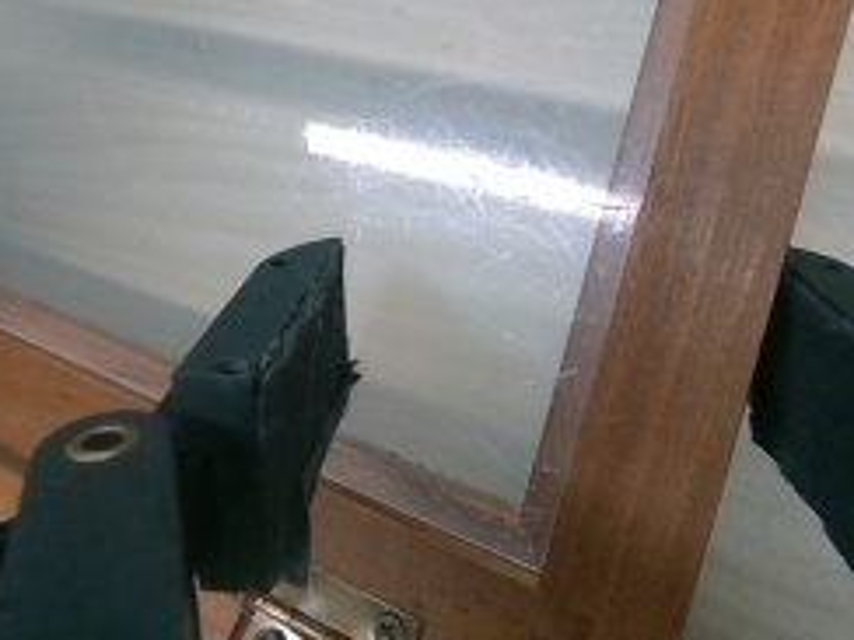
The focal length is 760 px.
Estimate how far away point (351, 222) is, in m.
0.20
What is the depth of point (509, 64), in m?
0.21
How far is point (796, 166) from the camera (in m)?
0.08
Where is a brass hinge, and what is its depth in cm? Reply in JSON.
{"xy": [320, 624], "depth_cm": 8.8}
